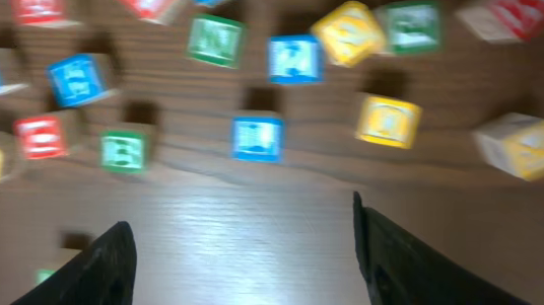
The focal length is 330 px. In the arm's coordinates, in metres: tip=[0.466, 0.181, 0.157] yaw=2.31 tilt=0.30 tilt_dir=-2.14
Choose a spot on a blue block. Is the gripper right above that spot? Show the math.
Blue block: at (295, 58)
Spot straight below the gripper: (252, 146)
Offset right in the picture ~ 0.028 m
Offset up in the picture ~ 0.059 m
Picture right, in the arm's axes = (cos(yaw), sin(yaw)) = (cos(2.31), sin(2.31)) = (-0.674, 0.739)
Picture up, in the arm's axes = (-sin(yaw), cos(yaw)) = (-0.739, -0.674)
Move = offset right * picture right + offset up * picture up = 0.028 * (-0.674, 0.739) + 0.059 * (-0.739, -0.674) = (-0.062, -0.019) m
New position = tip + move = (0.466, 0.181) + (-0.062, -0.019) = (0.404, 0.162) m
Distance to move = sqrt((-0.062)**2 + (-0.019)**2) = 0.065 m
Lined up (within 0.02 m)? 0.065 >= 0.02, so no
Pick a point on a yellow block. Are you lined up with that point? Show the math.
Yellow block: at (391, 116)
Spot straight below the gripper: (252, 146)
Offset right in the picture ~ 0.090 m
Offset up in the picture ~ 0.022 m
Picture right, in the arm's axes = (cos(yaw), sin(yaw)) = (cos(2.31), sin(2.31)) = (-0.674, 0.739)
Picture up, in the arm's axes = (-sin(yaw), cos(yaw)) = (-0.739, -0.674)
Move = offset right * picture right + offset up * picture up = 0.090 * (-0.674, 0.739) + 0.022 * (-0.739, -0.674) = (-0.077, 0.052) m
New position = tip + move = (0.466, 0.181) + (-0.077, 0.052) = (0.389, 0.233) m
Distance to move = sqrt((-0.077)**2 + 0.052**2) = 0.093 m
Lined up (within 0.02 m)? 0.093 >= 0.02, so no
